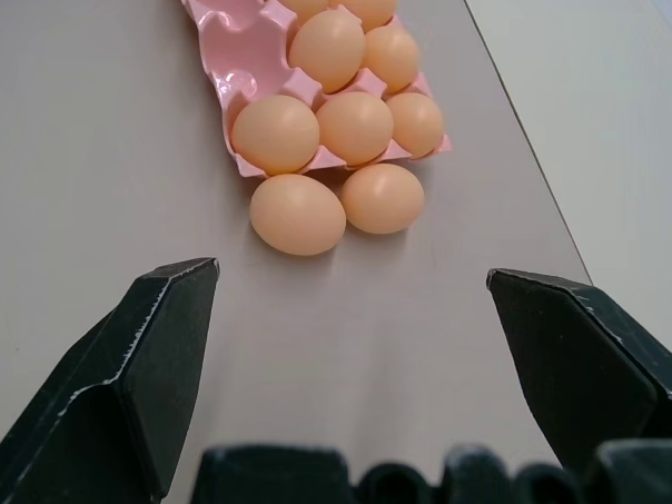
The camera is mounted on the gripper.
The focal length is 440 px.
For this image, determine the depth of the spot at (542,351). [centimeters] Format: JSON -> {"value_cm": 8.1}
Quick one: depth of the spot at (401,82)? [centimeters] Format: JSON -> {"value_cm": 26.7}
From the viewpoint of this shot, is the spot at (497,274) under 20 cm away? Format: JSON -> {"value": true}
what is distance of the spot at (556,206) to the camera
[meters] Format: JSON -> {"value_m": 0.337}
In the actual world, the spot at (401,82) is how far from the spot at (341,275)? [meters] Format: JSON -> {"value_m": 0.126}
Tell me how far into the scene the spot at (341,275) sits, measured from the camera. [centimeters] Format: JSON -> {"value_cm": 22.9}
